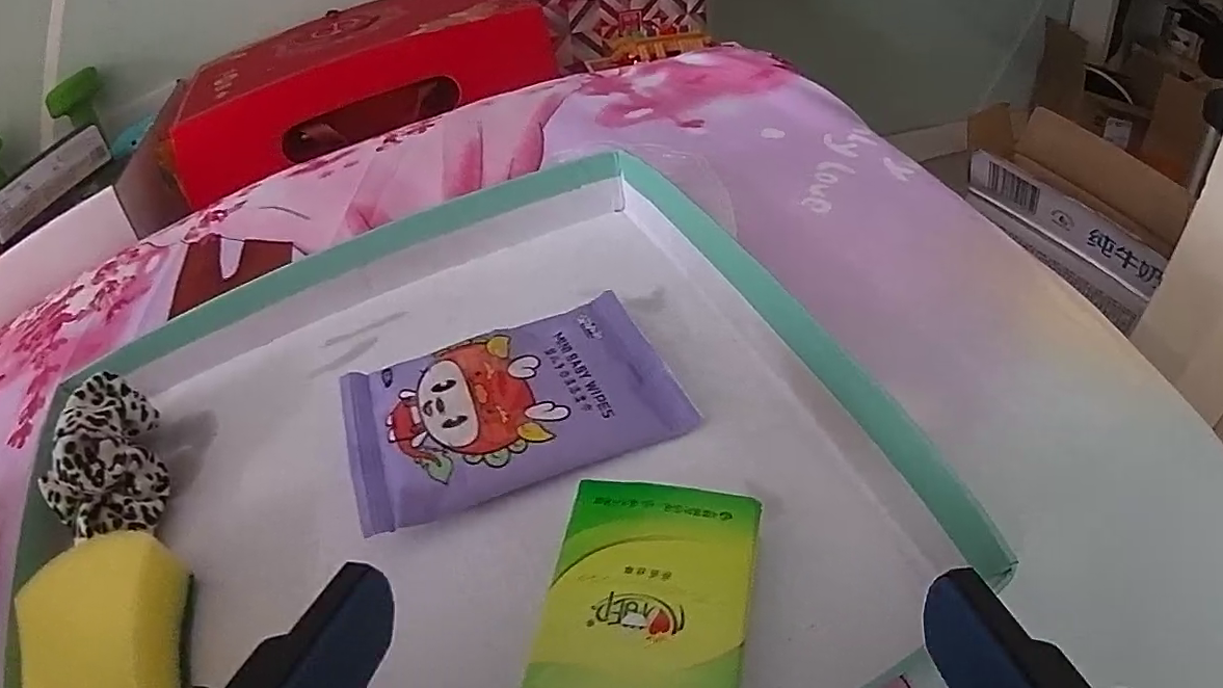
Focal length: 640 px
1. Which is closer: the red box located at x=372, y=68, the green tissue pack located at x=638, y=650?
green tissue pack
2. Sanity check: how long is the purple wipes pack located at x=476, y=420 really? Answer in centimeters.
10.2
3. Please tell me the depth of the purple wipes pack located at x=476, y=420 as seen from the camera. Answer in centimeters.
17.8
